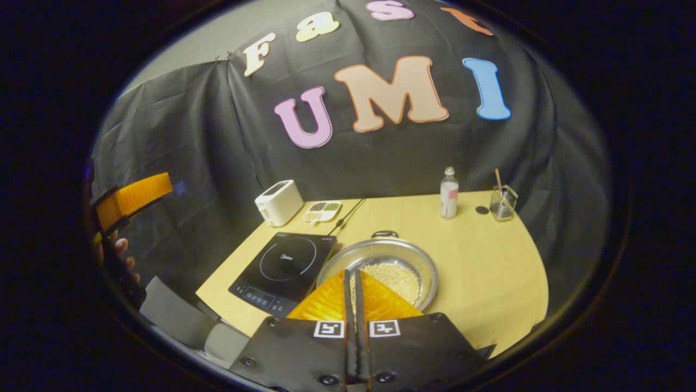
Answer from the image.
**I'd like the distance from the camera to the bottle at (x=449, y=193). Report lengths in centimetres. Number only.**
49.5

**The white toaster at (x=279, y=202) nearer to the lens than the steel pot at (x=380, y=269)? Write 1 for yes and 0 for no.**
0

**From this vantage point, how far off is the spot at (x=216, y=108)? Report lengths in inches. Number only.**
26.2

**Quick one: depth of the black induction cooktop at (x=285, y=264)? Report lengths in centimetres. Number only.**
44.2

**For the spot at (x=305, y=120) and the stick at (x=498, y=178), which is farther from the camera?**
spot at (x=305, y=120)

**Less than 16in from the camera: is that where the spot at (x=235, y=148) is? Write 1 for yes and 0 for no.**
0

